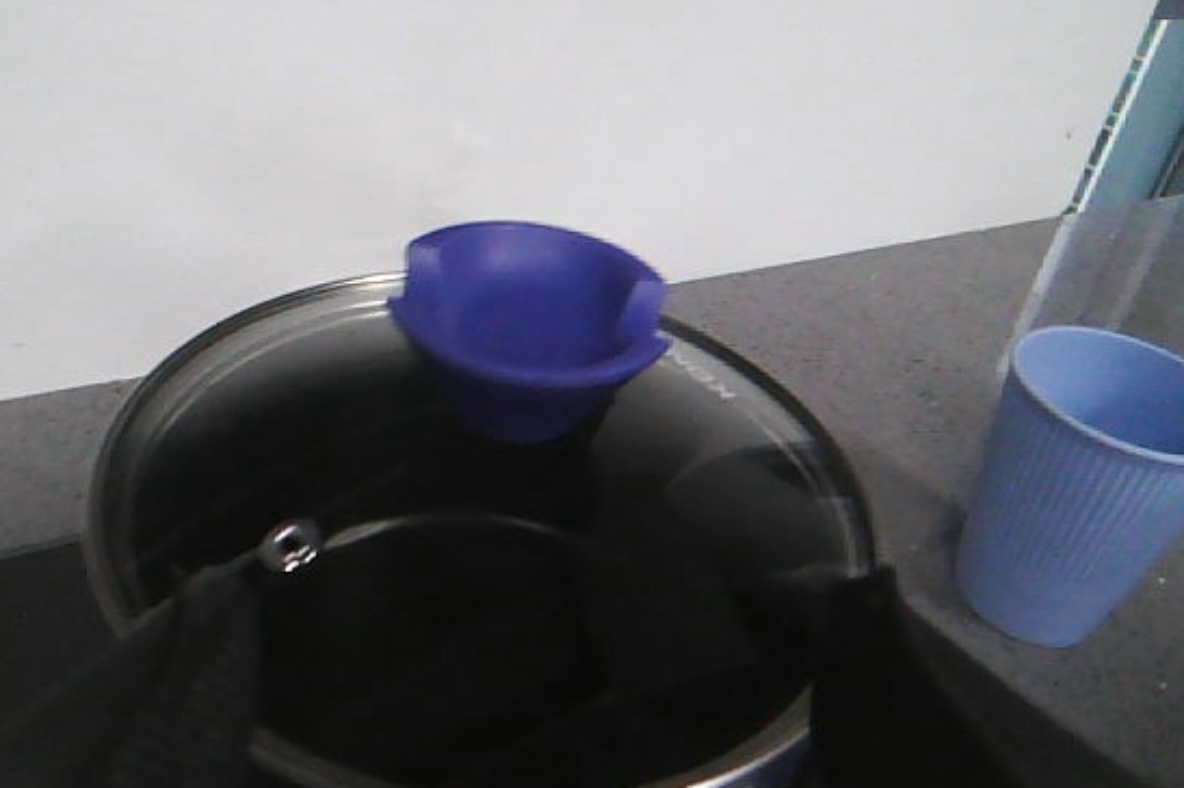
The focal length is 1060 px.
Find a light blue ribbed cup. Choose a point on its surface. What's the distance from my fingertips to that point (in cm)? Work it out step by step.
Where the fingertips would meet: pixel (542, 648), depth: about 11.6 cm
Light blue ribbed cup: pixel (1081, 522), depth: about 37.6 cm
Forward = object depth - fingertip depth = 37.6 - 11.6 = 26.0 cm
Right of the fingertips: about 18.7 cm
Down from the fingertips: about 2.9 cm
Straight-line distance = sqrt(forward^2 + right^2 + down^2) = sqrt(26.0^2 + 18.7^2 + 2.9^2) = 32.2 cm
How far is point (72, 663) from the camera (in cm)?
35.6
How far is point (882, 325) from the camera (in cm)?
60.0
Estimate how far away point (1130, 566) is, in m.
0.39
